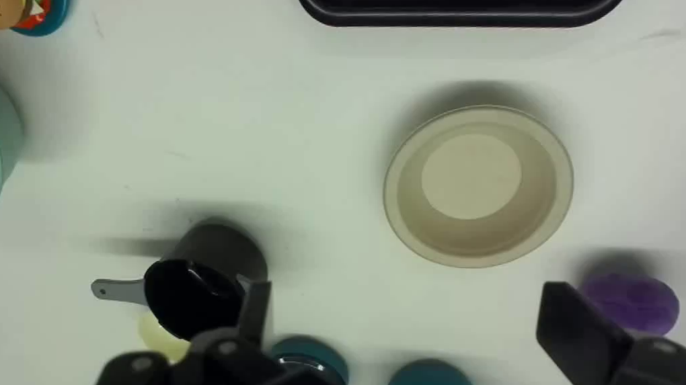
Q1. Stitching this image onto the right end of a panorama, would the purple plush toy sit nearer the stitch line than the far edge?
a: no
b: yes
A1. a

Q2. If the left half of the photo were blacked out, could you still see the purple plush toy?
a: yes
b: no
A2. a

